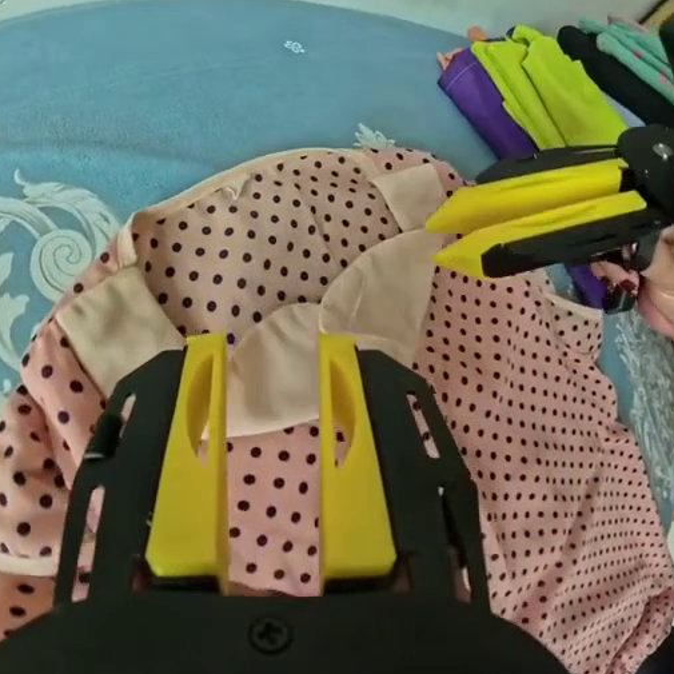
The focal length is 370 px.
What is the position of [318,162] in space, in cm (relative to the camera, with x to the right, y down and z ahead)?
(-1.1, -14.2, 28.8)

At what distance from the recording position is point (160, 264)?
8.07 inches

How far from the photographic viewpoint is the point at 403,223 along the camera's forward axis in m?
0.308

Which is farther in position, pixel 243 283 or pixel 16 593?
pixel 243 283

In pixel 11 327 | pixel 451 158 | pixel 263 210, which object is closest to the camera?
pixel 11 327

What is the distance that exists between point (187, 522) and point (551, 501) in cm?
35.0

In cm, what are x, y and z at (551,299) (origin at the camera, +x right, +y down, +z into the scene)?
(23.7, -4.2, 38.1)

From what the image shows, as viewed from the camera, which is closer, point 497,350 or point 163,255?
point 163,255

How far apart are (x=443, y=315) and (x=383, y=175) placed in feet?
0.430

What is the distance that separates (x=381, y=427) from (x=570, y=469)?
346 millimetres

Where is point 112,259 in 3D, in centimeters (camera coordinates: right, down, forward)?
(-12.6, -4.6, 18.5)

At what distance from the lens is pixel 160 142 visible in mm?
241

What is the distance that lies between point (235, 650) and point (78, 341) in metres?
0.177

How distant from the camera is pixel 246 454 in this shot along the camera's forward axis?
200 mm

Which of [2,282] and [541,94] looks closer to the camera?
[2,282]

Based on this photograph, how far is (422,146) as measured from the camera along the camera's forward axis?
389mm

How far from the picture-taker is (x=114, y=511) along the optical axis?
0.061 meters

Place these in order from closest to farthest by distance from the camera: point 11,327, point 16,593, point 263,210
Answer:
point 16,593 < point 11,327 < point 263,210

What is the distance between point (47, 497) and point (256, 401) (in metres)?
0.124

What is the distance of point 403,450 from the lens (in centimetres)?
8.5

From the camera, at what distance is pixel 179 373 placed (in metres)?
0.096

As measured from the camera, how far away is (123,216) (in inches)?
8.35

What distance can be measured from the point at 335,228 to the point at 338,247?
0.051 ft
